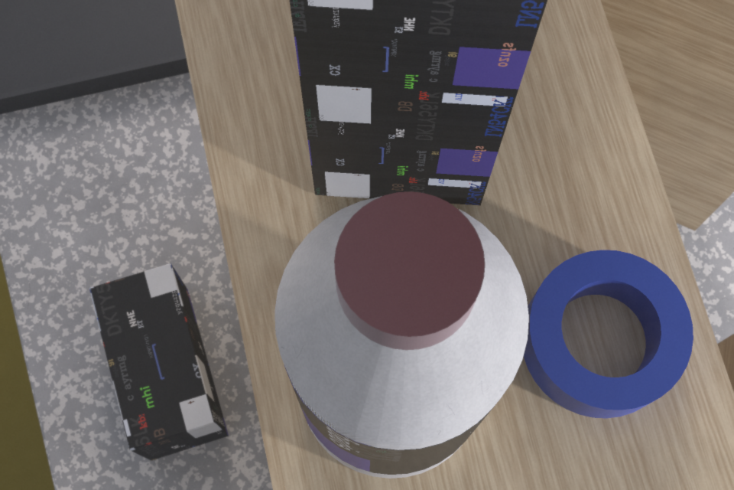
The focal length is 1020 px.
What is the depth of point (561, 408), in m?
0.340
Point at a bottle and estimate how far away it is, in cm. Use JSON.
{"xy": [399, 331], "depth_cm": 19.9}
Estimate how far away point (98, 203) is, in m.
0.820
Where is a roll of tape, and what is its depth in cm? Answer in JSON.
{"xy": [647, 305], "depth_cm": 33.6}
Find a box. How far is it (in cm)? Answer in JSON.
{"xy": [157, 363], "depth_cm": 70.6}
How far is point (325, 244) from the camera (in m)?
0.237
